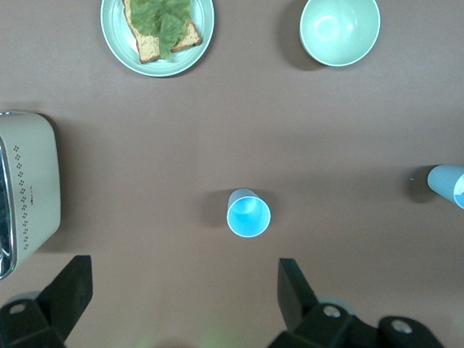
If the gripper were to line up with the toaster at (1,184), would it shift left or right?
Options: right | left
left
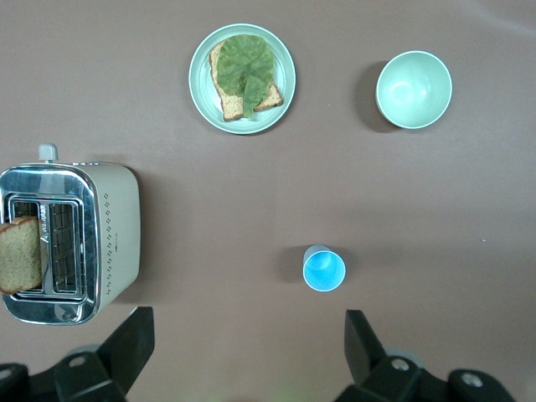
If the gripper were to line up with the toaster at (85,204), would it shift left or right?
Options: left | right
left
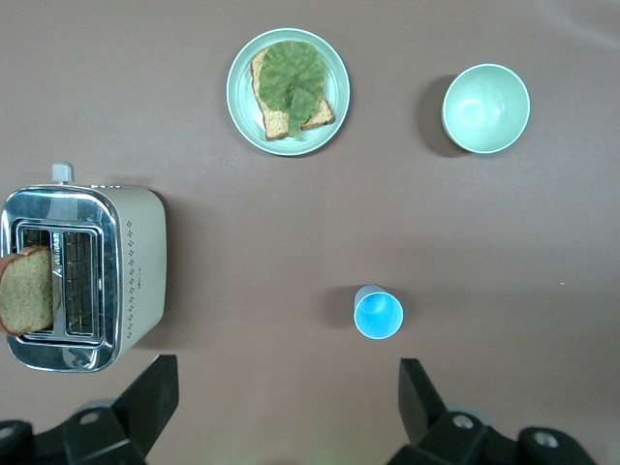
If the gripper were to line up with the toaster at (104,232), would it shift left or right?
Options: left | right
left
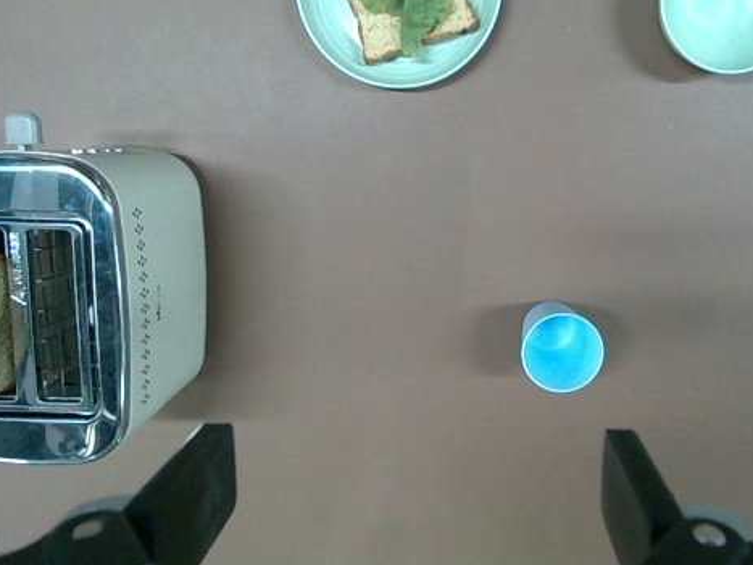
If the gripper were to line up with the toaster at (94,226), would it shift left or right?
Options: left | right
left
